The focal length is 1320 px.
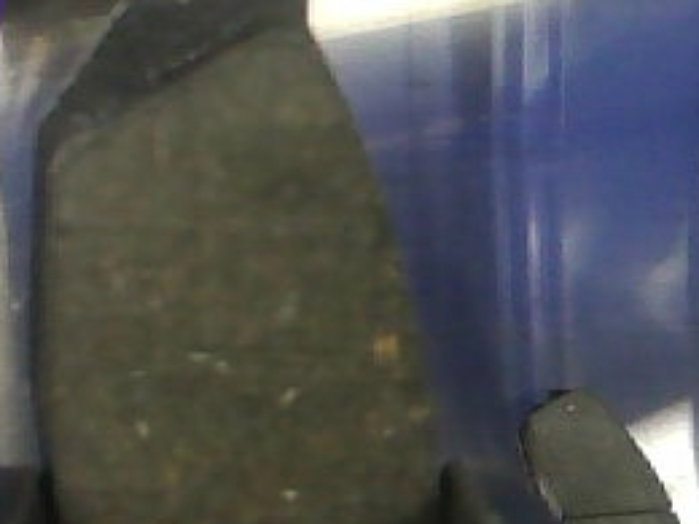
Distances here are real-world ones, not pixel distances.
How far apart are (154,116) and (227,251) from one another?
0.015 meters

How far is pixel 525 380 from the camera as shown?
0.434 metres

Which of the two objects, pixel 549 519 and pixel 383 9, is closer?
pixel 549 519

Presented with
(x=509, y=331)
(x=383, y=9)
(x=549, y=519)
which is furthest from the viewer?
(x=383, y=9)

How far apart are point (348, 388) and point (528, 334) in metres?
0.346

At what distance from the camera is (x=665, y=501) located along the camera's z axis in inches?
15.34

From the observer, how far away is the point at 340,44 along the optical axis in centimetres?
57.9

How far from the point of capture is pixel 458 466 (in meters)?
0.114

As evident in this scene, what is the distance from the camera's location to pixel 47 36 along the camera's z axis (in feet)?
1.887

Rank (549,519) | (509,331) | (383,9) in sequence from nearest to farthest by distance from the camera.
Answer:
(549,519)
(509,331)
(383,9)

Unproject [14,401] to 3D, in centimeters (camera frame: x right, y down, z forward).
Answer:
(-10.1, 4.2, 39.5)

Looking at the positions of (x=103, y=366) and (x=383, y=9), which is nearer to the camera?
(x=103, y=366)

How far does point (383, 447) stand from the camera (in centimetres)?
10.9

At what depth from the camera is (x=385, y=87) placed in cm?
55.8

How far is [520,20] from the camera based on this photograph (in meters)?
0.608

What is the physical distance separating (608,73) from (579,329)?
0.167 meters

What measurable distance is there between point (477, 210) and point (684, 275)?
77 millimetres

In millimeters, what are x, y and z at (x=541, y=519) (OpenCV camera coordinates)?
(15, 20, 105)

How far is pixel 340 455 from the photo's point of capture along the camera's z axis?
0.356 ft

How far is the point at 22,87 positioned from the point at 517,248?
0.215 m

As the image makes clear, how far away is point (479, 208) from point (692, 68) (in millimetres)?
146

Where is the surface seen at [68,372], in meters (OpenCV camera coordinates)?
(-0.023, 0.009, 0.108)

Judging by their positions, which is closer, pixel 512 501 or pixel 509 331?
pixel 512 501
